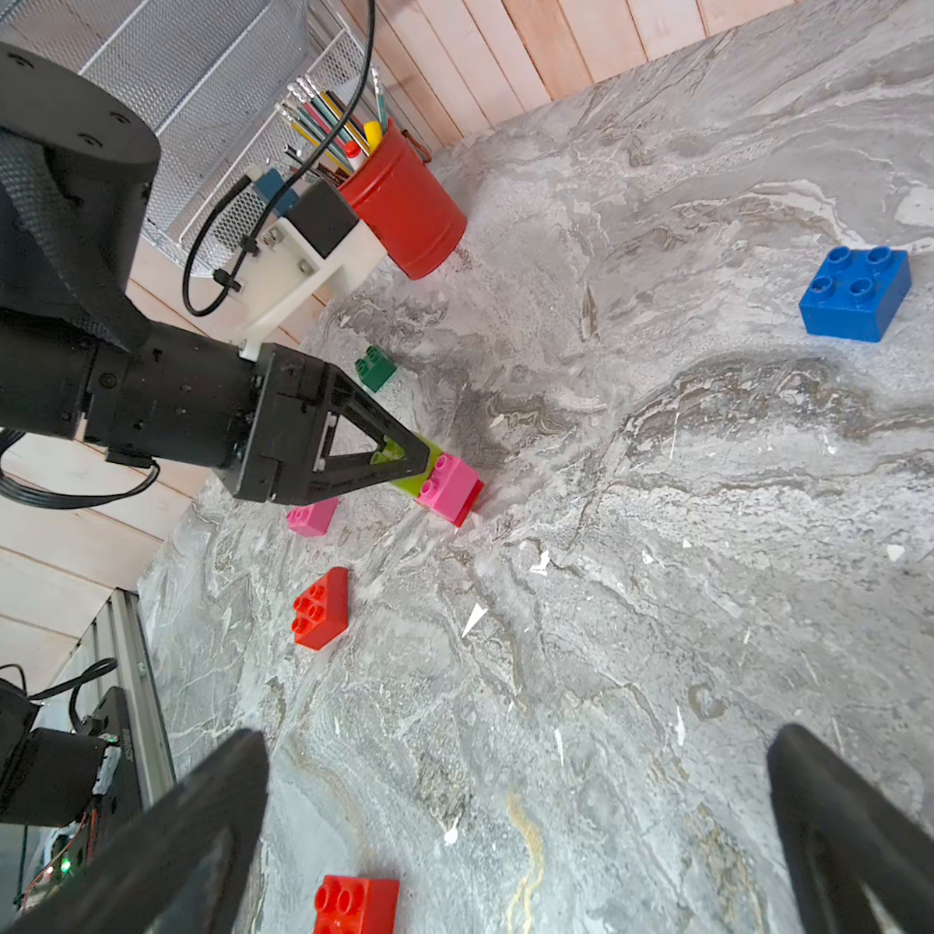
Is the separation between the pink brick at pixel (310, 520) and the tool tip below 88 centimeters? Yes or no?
Yes
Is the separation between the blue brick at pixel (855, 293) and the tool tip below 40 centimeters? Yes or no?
Yes
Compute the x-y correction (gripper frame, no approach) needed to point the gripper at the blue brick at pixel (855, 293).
14.3 centimeters to the right, 4.7 centimeters up
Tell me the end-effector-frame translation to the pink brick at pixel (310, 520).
17.9 centimeters to the left, 14.8 centimeters down, 30.4 centimeters forward
